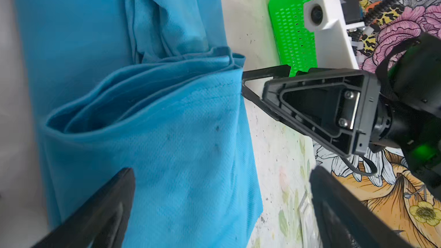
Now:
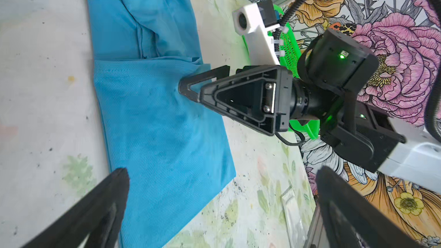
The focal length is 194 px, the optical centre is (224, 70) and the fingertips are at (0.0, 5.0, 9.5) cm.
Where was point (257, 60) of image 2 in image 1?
[328, 61]
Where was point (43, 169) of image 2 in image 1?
out of view
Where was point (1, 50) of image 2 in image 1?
out of view
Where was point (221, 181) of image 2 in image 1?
[247, 230]
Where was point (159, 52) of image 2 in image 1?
[168, 44]
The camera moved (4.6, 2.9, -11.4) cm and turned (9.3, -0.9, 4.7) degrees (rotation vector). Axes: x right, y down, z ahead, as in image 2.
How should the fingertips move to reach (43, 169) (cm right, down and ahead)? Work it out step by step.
Match in image 1: out of view, so can't triangulate
Depth ~ 15.3 cm
Right of the camera ~ -14.3 cm
Down from the camera ~ 7.4 cm
Offset = (right, down, depth) - fingertips = (-14.3, 7.4, 15.3) - (0.0, 5.0, 9.5) = (-14.3, 2.4, 5.8) cm
Between the fingers? no
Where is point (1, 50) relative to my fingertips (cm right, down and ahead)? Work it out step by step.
Match in image 1: out of view, so can't triangulate
Depth ~ 15.6 cm
Right of the camera = (x - centre x) * depth / focal length = (1 - 224) * 15.6 / 194 = -17.9 cm
Down from the camera = (y - centre y) * depth / focal length = (50 - 70) * 15.6 / 194 = -1.6 cm
Offset = (right, down, depth) - fingertips = (-17.9, -1.6, 15.6) - (0.0, 5.0, 9.5) = (-17.9, -6.6, 6.1) cm
Between the fingers? no
